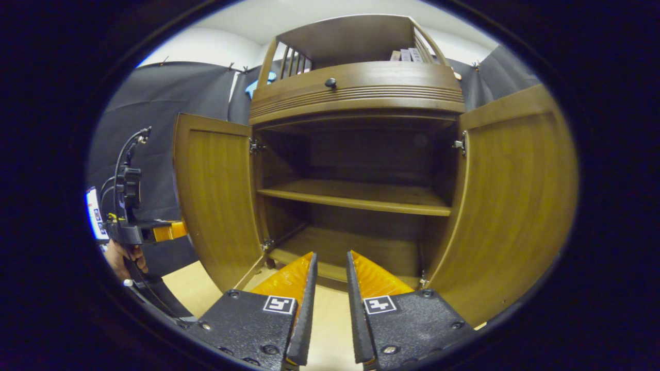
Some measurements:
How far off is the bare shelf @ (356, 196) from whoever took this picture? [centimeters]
43.0 centimetres
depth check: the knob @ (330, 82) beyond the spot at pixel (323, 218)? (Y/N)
N
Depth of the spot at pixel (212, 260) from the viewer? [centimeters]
31.7 centimetres
